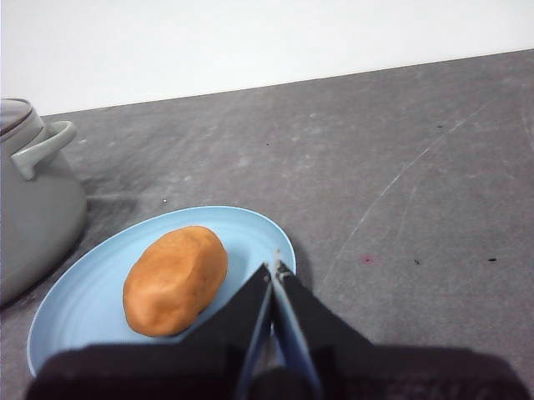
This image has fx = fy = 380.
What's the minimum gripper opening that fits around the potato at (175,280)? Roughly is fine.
59 mm
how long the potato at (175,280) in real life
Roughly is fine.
86 mm
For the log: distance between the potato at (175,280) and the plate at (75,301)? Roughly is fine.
120 mm
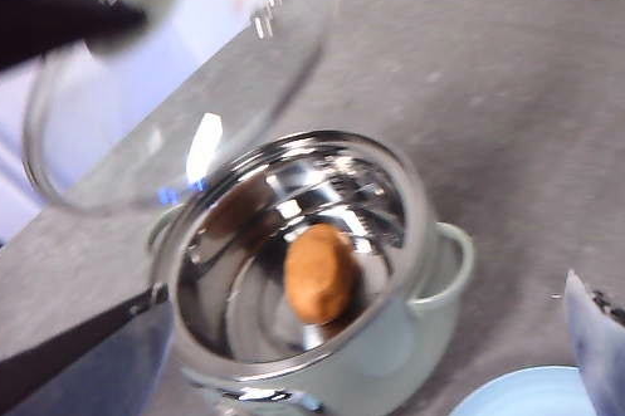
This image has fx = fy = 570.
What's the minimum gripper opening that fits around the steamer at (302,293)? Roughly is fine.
215 mm
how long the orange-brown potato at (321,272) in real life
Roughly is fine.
86 mm
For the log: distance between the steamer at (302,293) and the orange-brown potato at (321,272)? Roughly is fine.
22 mm
